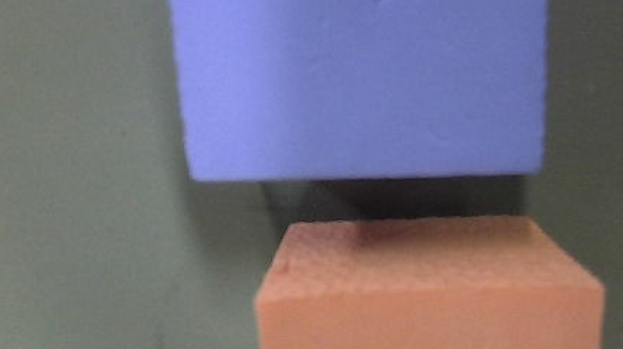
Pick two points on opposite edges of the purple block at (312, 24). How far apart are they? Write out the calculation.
Real span: about 5.8 cm
Edges: (173, 24), (544, 24)
Apparent span = 544 - 173 = 371 px
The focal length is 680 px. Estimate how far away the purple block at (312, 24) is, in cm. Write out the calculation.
Depth = focal length * real span / apparent span = 680 * 5.8 / 371 = 10.6 cm
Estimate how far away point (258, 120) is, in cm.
11.1
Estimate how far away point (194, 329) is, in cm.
18.9
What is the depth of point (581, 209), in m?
0.180
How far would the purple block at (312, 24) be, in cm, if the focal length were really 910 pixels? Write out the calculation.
Depth = focal length * real span / apparent span = 910 * 5.8 / 371 = 14.2 cm
